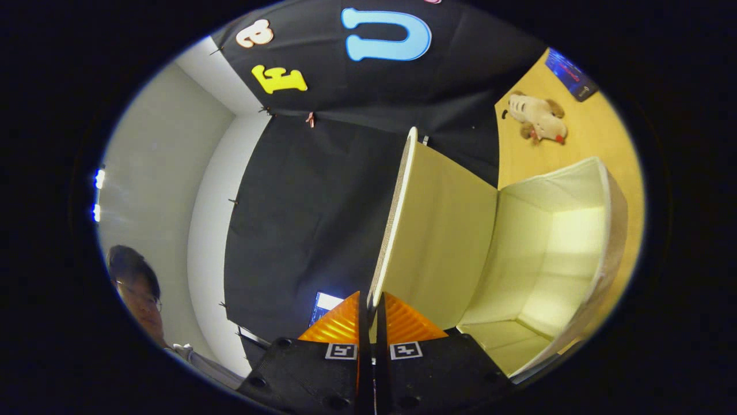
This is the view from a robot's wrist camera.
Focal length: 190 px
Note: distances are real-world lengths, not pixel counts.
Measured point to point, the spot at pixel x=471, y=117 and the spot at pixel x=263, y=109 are 158.7 centimetres apart.
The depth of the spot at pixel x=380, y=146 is 104.5 centimetres.
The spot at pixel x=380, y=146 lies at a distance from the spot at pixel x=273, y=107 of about 103.7 centimetres.
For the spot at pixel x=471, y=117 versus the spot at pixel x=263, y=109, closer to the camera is the spot at pixel x=471, y=117.
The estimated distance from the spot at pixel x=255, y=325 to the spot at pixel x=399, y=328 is 157.5 centimetres.
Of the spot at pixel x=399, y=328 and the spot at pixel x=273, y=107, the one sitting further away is the spot at pixel x=273, y=107.
